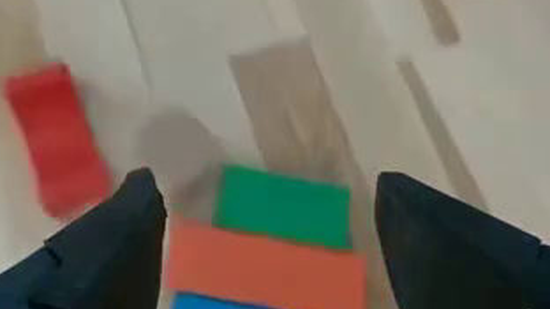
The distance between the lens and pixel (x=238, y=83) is 293 millimeters.
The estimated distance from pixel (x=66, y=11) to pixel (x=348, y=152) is 162 millimeters.
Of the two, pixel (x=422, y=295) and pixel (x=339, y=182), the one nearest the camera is pixel (x=422, y=295).
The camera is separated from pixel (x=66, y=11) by 280 millimeters.
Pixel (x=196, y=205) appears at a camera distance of 273 millimeters.
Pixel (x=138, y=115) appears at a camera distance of 276 millimeters.
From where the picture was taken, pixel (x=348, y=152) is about 297 millimeters away.
